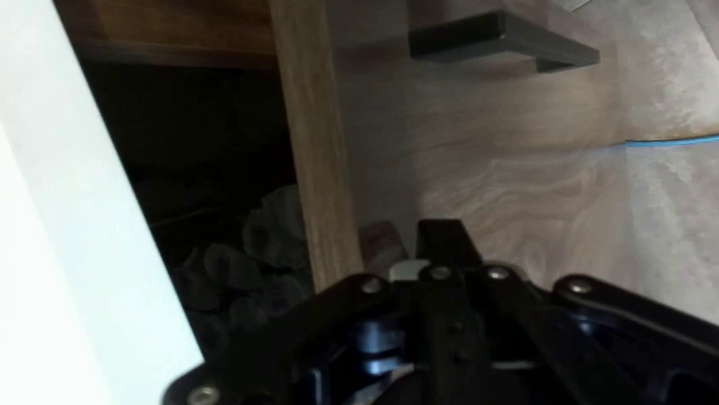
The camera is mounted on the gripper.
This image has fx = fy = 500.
Are the camera and pixel (649, 380) less than 24 cm apart? Return a boolean. True
Are the camera and pixel (73, 330) less than 7 cm apart? Return a boolean. False
Are the camera and pixel (522, 389) less than 7 cm apart? Return a boolean. False
